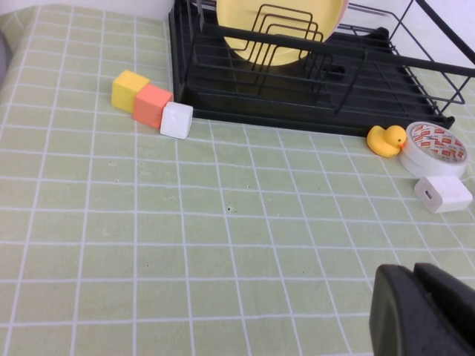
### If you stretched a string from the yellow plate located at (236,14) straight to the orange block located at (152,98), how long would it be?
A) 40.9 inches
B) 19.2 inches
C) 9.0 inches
C)

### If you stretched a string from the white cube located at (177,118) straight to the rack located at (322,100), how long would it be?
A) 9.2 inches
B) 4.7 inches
A)

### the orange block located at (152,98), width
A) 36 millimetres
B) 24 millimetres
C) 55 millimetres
A)

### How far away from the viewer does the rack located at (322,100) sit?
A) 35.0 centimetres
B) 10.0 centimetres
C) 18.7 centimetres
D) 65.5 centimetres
D)

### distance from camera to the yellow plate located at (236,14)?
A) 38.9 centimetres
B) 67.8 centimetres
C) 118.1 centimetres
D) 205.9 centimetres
B)

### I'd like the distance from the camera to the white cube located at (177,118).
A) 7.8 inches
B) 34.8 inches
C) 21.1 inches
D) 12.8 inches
C)

